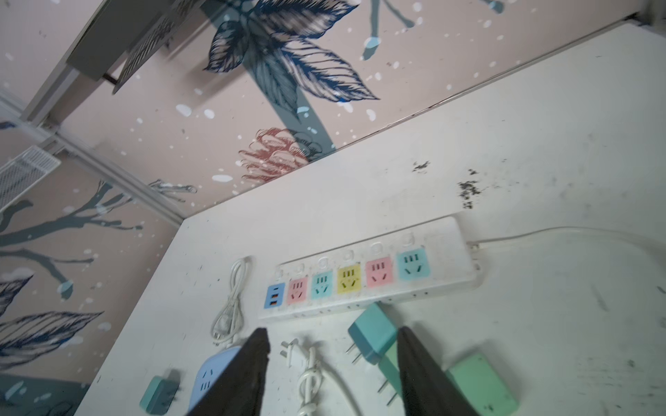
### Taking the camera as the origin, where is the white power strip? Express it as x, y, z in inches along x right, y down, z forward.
(1.4, 3.5, 11.8)

